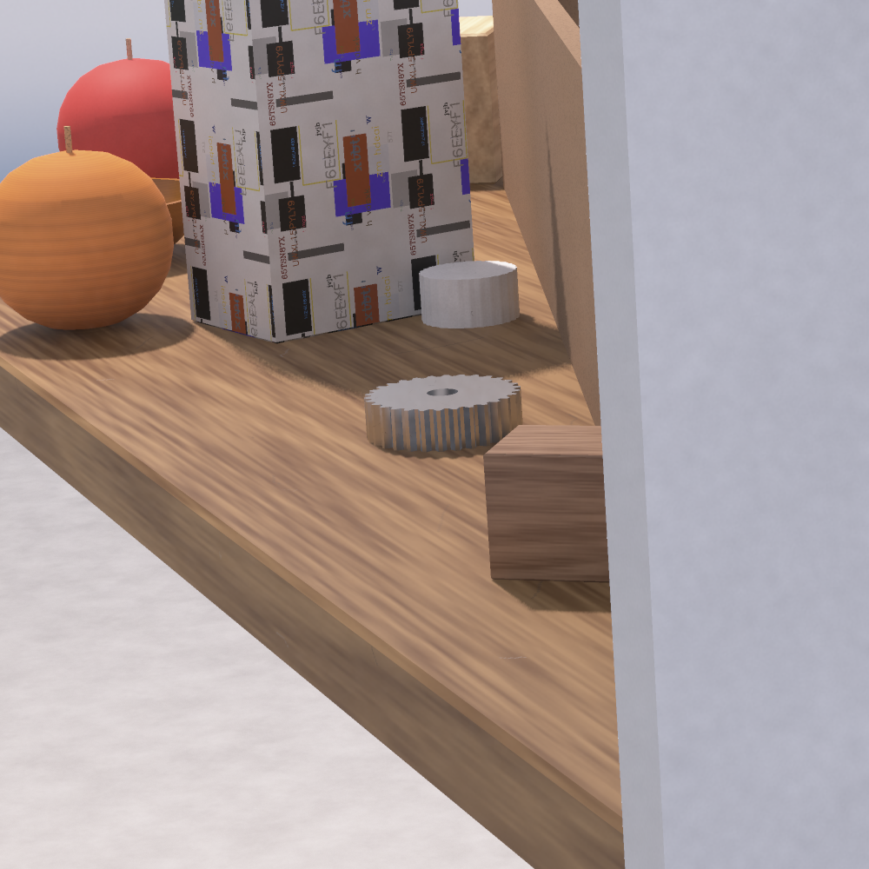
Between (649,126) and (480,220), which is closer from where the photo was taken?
(649,126)

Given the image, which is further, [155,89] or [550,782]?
[155,89]

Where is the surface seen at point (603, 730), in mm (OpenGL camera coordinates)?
(40, -69, -741)

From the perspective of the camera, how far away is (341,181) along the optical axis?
1196 mm

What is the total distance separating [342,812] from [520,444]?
2.337 m

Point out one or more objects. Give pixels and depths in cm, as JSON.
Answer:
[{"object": "gear", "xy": [442, 413], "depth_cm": 101.0}]

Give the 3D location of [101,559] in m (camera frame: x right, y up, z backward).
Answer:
(-0.437, -0.163, -4.148)

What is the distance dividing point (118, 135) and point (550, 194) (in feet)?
1.219

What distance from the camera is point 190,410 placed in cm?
109.3

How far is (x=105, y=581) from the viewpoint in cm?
404.2

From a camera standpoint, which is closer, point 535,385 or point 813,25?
point 813,25

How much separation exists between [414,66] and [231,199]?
8.6 cm

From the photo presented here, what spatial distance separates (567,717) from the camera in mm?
752

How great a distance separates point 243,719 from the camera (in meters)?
3.474

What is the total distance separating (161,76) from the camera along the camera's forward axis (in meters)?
1.499

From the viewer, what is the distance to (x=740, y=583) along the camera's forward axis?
62.9 centimetres

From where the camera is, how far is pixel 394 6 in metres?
1.196

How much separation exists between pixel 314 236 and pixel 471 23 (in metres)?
0.383
